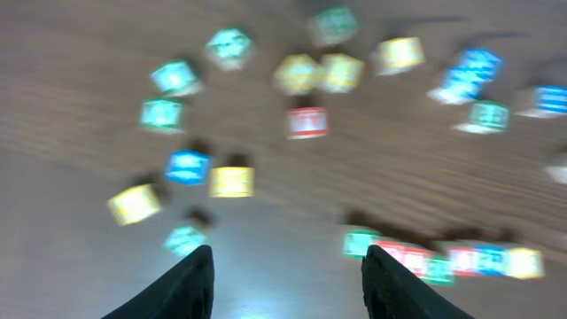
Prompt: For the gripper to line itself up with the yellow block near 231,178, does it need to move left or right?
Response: left

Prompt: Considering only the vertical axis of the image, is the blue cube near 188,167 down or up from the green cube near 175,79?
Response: down

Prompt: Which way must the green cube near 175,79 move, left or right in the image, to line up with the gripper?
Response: right

